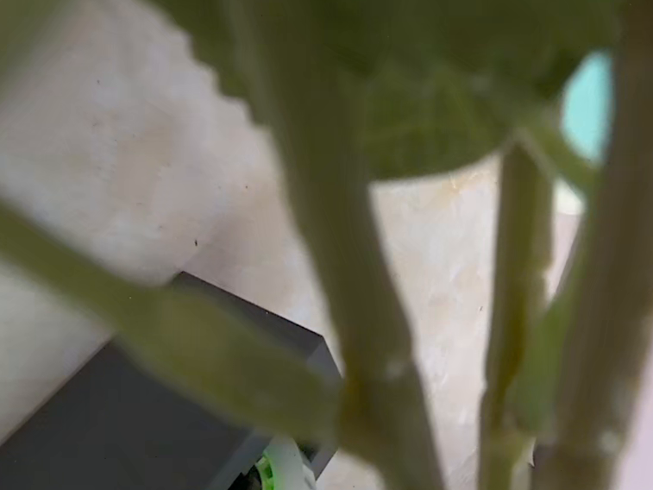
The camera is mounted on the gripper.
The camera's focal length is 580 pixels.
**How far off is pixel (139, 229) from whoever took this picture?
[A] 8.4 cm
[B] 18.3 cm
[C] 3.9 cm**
B

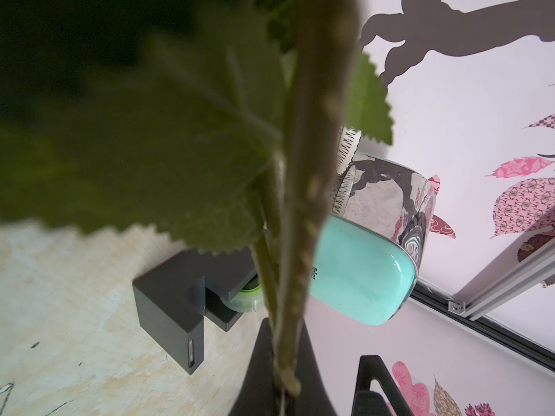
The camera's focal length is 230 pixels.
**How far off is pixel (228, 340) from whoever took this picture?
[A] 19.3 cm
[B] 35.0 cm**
B

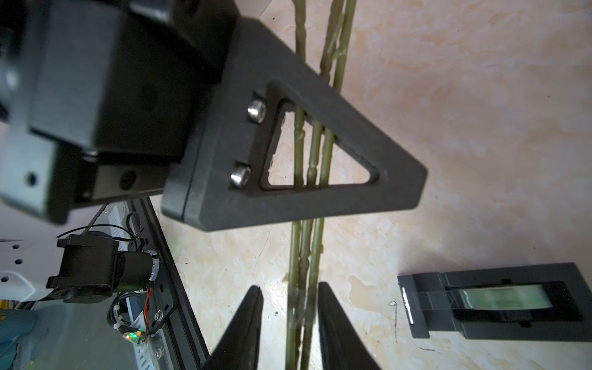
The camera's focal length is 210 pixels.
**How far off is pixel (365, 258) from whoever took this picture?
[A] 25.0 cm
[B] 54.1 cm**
A

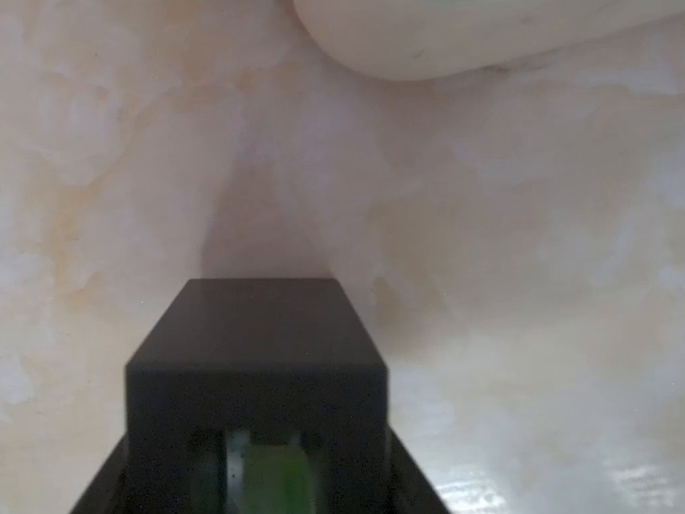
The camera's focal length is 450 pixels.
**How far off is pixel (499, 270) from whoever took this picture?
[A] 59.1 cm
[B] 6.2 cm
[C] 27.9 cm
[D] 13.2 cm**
D

